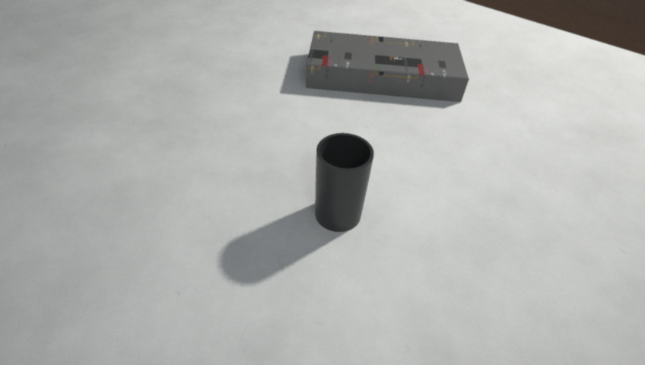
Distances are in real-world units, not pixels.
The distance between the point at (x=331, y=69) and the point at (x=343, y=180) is 18.1 cm.
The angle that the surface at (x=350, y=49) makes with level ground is 0 deg.
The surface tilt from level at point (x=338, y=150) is 89 deg.
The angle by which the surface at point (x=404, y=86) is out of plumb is 0 deg.
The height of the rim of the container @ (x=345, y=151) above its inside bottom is 5.7 cm.
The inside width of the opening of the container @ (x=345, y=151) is 3.2 cm.
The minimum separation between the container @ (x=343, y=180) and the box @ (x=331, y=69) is 14.2 cm.
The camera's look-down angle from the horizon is 46 deg.
